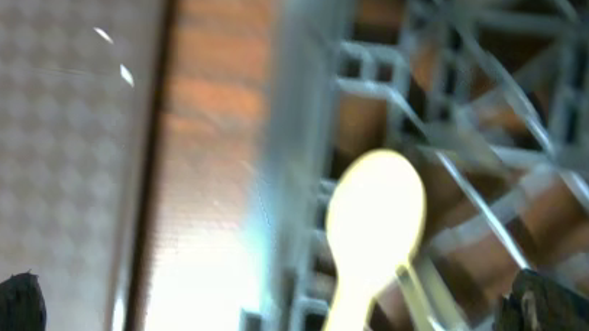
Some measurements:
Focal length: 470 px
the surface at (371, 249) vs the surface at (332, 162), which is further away The surface at (332, 162).
